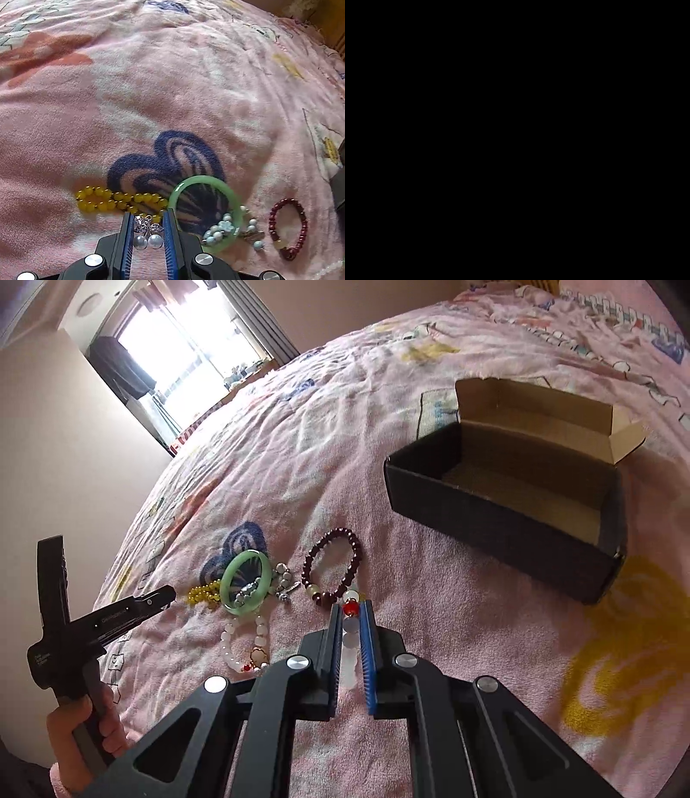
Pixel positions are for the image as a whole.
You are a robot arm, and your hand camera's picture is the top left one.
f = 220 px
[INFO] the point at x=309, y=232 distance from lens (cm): 21.3
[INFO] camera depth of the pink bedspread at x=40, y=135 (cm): 18.0
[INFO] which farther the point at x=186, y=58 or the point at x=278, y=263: point at x=186, y=58
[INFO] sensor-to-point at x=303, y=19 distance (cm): 133.2
